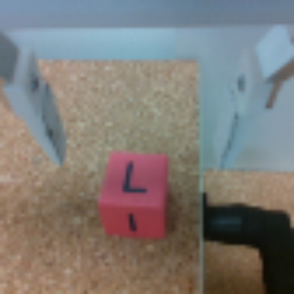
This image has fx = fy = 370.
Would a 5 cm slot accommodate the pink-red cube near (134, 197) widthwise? yes
